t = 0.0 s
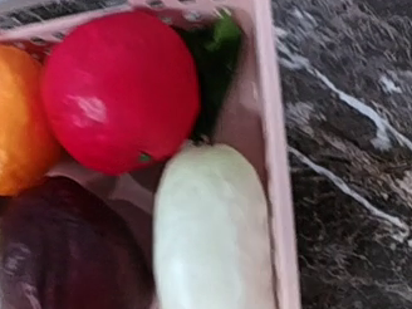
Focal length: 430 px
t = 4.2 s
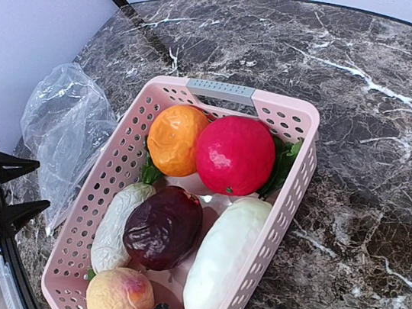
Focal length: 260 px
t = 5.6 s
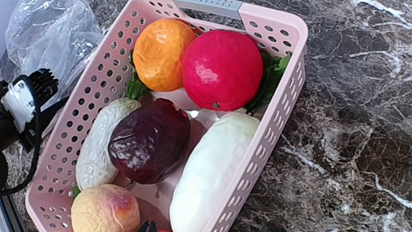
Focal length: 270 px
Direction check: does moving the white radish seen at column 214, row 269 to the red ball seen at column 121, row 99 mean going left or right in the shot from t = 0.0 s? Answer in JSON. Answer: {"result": "left"}
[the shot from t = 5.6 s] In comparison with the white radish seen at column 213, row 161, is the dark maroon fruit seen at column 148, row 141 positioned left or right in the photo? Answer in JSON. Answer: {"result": "left"}
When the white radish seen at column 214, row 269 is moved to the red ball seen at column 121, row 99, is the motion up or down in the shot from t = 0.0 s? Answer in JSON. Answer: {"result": "up"}
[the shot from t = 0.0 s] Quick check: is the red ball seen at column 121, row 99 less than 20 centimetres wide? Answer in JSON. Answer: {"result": true}
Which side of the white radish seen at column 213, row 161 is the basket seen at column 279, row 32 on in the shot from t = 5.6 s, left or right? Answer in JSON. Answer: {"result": "right"}
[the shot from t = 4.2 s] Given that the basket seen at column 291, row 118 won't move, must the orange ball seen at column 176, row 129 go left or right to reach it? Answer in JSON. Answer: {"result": "right"}
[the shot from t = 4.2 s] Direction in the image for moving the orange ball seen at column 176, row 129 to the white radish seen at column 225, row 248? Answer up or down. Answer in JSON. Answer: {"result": "down"}
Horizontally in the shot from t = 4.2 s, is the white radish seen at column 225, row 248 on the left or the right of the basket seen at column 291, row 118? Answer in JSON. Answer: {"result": "left"}
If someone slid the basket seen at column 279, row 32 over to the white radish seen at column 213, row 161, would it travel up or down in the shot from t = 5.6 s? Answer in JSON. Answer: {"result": "down"}
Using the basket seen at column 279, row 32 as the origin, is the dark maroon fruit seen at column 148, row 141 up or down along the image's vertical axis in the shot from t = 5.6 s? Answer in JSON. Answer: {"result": "down"}
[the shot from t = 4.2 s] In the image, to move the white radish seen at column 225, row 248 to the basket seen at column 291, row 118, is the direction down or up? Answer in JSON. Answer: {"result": "up"}
